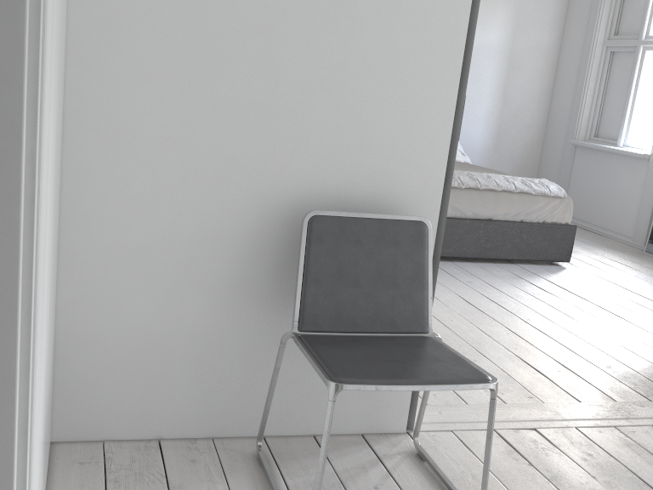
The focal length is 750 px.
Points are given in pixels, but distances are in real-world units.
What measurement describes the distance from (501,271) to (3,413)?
4425mm

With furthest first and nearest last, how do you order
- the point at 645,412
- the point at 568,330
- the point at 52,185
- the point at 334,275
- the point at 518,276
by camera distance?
the point at 518,276, the point at 568,330, the point at 645,412, the point at 334,275, the point at 52,185

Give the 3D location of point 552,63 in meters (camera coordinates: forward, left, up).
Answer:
(8.06, -2.38, 1.91)

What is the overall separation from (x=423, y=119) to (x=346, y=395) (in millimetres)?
954

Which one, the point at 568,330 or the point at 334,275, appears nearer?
the point at 334,275

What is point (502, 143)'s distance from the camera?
8116 millimetres

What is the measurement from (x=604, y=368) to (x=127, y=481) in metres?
2.36

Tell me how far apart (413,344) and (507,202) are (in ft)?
10.9

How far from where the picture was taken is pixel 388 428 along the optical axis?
2.65 meters

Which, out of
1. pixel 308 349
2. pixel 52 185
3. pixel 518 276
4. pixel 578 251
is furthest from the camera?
pixel 578 251

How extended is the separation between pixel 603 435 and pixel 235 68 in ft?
6.26

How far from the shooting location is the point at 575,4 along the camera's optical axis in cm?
784

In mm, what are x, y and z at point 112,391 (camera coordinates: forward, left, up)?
(2325, 666, -457)

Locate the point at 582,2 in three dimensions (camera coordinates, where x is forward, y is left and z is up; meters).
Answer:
(7.74, -2.58, 2.45)

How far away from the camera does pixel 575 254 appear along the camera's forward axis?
616 cm

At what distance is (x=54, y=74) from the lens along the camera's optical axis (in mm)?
1499

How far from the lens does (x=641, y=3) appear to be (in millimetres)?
7136

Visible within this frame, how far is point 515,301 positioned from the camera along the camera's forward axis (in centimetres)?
456

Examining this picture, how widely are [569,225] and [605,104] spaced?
252cm

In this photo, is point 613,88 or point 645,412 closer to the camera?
point 645,412

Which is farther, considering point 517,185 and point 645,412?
point 517,185

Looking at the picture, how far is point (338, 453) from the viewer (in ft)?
8.08

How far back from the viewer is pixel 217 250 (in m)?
2.31
